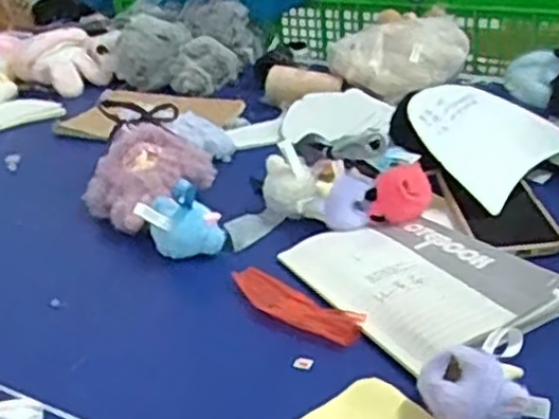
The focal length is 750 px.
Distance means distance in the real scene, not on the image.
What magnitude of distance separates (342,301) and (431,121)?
245mm

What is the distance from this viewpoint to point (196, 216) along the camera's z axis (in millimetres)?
660

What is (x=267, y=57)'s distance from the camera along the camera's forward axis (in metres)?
1.033

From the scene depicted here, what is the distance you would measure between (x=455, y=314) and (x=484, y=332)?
0.030 m

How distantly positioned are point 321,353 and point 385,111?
419 millimetres

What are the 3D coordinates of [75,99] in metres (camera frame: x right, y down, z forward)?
(-0.287, -0.155, 1.078)

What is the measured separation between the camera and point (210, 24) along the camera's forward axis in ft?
3.602

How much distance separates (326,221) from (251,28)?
54.4cm

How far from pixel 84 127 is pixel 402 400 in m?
0.597

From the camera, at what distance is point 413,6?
42.30 inches

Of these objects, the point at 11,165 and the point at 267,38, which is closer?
the point at 11,165

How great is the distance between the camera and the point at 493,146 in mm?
776

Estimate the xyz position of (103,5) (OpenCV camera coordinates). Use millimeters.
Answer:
(-328, -380, 1422)

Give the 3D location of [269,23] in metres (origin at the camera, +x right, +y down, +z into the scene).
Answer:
(-0.016, -0.297, 1.203)

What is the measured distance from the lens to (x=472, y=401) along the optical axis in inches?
17.14

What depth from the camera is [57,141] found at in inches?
37.07

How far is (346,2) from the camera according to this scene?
110.8 centimetres

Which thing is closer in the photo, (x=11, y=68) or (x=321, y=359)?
(x=321, y=359)

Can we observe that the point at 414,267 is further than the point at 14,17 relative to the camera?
No

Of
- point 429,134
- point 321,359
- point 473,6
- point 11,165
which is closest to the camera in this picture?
point 321,359

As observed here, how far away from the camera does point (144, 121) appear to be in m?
0.795

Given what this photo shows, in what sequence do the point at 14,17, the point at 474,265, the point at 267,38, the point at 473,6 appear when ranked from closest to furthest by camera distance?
1. the point at 474,265
2. the point at 473,6
3. the point at 267,38
4. the point at 14,17

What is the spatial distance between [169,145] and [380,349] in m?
0.328
